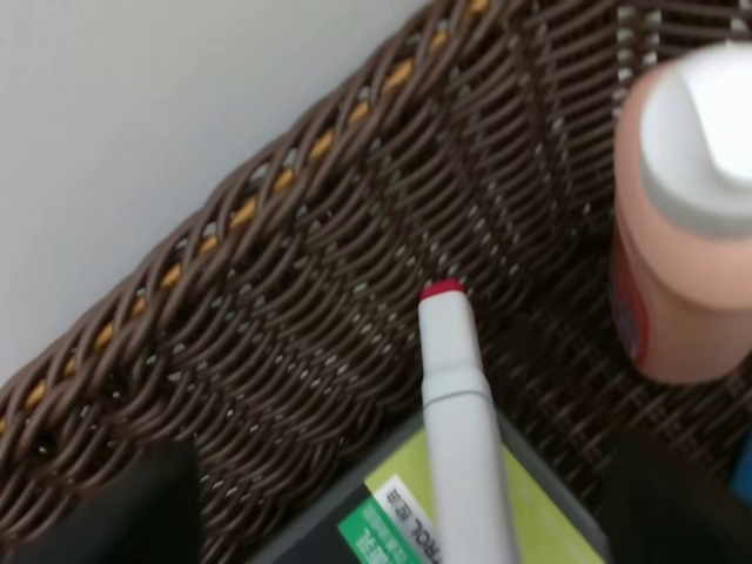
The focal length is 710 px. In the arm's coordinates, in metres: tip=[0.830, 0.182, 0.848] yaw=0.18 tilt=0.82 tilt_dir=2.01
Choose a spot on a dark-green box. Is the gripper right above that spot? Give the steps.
Dark-green box: pixel (405, 517)
Going straight down, the gripper lands at: (431, 476)
Gap right in the image ≈ -0.014 m
Gap up in the image ≈ -0.005 m
Image right, in the arm's axes = (cos(yaw), sin(yaw)) = (cos(0.18), sin(0.18)) = (0.984, 0.179)
Image up, in the arm's axes = (-sin(yaw), cos(yaw)) = (-0.179, 0.984)
Move = gap right · image right + gap up · image up = -0.014 · (0.984, 0.179) + (-0.005) · (-0.179, 0.984) = (-0.013, -0.007) m
New position = tip + move = (0.830, 0.182) + (-0.013, -0.007) = (0.817, 0.175) m
Distance to move = √((-0.013)² + (-0.007)²) = 0.015 m
Lined up (within 0.02 m)? 0.015 < 0.02, so yes
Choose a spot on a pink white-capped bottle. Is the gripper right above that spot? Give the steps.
Pink white-capped bottle: pixel (682, 213)
Going straight down, the gripper lands at: (431, 476)
Gap right in the image ≈ 0.049 m
Gap up in the image ≈ 0.034 m
Image right, in the arm's axes = (cos(yaw), sin(yaw)) = (cos(0.18), sin(0.18)) = (0.984, 0.179)
Image up, in the arm's axes = (-sin(yaw), cos(yaw)) = (-0.179, 0.984)
Move = gap right · image right + gap up · image up = 0.049 · (0.984, 0.179) + 0.034 · (-0.179, 0.984) = (0.042, 0.042) m
New position = tip + move = (0.830, 0.182) + (0.042, 0.042) = (0.872, 0.224) m
Distance to move = √(0.042² + 0.042²) = 0.059 m
Lined up (within 0.02 m)? 0.059 ≥ 0.02, so no
